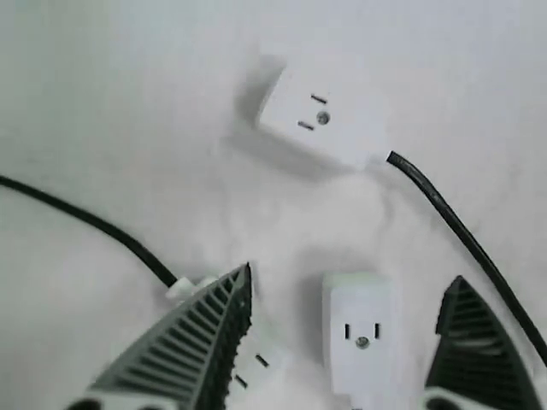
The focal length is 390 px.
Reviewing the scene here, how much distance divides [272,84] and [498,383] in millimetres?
144

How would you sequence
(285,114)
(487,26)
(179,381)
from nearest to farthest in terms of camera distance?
1. (179,381)
2. (285,114)
3. (487,26)

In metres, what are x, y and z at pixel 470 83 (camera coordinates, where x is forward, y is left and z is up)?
(0.184, -0.093, 0.058)

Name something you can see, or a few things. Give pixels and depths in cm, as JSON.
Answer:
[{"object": "white two-prong plug", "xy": [255, 362], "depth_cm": 16.2}]

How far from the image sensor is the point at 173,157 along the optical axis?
0.178m

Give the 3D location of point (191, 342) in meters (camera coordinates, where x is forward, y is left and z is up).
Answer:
(0.091, 0.020, -0.032)

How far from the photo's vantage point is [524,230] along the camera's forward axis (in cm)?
18.0

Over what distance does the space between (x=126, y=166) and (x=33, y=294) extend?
7.1 centimetres

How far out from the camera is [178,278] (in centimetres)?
17.6

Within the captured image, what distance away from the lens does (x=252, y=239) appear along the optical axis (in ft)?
0.581

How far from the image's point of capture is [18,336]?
17.4 centimetres

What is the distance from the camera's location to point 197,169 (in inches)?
7.00

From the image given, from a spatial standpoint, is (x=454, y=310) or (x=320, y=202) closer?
(x=454, y=310)

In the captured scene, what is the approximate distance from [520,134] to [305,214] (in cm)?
10.8

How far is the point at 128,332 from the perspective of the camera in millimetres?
175

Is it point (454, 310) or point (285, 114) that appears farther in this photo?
point (285, 114)

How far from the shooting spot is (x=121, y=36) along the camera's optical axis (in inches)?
7.14

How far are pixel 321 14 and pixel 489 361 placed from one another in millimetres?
161
